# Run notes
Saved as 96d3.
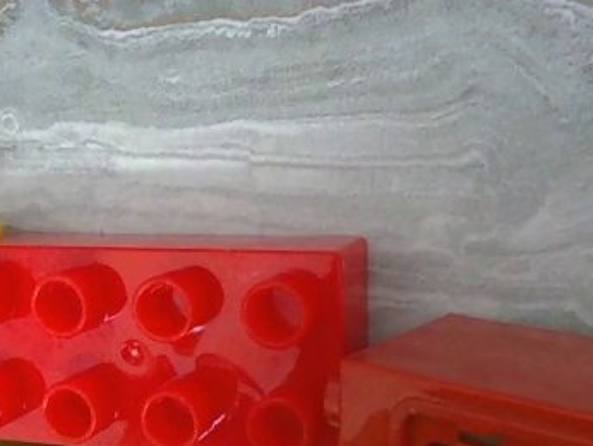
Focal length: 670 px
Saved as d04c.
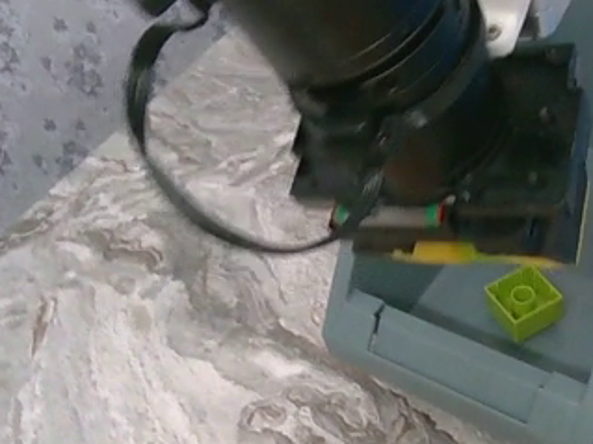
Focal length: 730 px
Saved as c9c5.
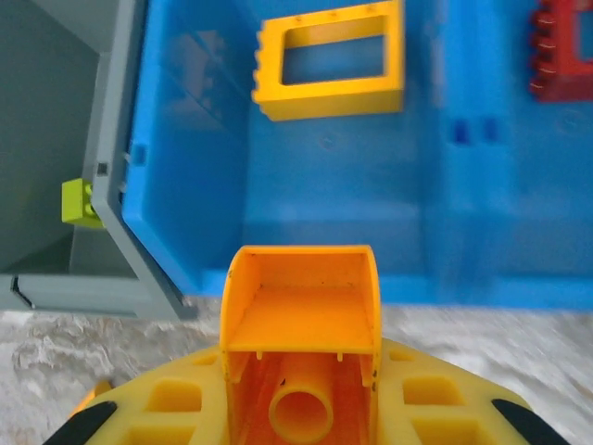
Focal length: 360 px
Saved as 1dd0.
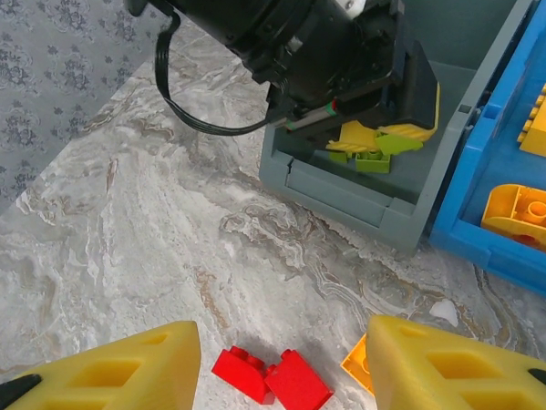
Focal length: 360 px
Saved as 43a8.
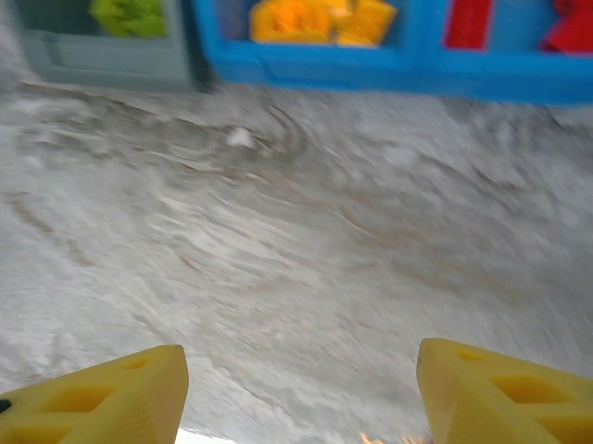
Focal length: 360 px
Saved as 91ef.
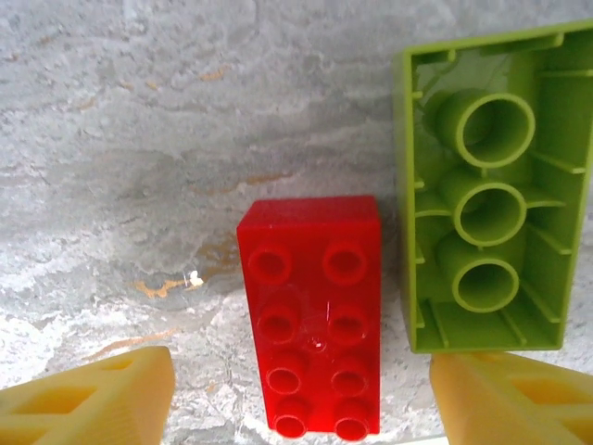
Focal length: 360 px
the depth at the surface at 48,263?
I'd say 0.113 meters.
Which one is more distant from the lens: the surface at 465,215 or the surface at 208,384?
It would be the surface at 208,384.
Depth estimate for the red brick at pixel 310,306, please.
About 0.085 meters from the camera.
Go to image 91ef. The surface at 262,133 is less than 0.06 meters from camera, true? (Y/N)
N
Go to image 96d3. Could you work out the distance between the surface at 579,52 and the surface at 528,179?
It's about 0.019 meters.
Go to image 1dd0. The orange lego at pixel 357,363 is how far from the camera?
Its depth is about 0.261 meters.
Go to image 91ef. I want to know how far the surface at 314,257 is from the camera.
It's roughly 0.080 meters from the lens.
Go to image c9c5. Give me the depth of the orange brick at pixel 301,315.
That's 0.085 meters.
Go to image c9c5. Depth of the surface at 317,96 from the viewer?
0.240 meters from the camera.
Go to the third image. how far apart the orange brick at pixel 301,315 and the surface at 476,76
Approximately 0.114 meters.
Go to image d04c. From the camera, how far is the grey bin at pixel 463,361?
Depth: 0.337 meters.
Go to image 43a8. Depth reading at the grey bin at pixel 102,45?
Maybe 0.281 meters.
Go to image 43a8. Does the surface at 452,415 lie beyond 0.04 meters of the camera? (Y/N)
Y
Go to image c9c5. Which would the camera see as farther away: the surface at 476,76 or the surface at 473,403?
The surface at 476,76 is the more distant one.
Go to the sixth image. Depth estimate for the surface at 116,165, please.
Estimated at 0.098 meters.
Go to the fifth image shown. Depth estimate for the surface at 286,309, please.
Estimated at 0.266 meters.
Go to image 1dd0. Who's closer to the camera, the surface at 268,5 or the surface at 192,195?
Closer: the surface at 268,5
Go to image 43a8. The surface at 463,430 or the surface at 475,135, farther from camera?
I'd go with the surface at 475,135.
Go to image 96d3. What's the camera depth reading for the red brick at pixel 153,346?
Depth: 0.099 meters.
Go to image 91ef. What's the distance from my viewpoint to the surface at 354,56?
0.081 meters, roughly.
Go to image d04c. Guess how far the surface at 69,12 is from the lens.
That's 0.682 meters.
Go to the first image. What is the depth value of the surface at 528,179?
About 0.099 meters from the camera.
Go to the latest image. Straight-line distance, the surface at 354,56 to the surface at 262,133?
My estimate is 0.028 meters.
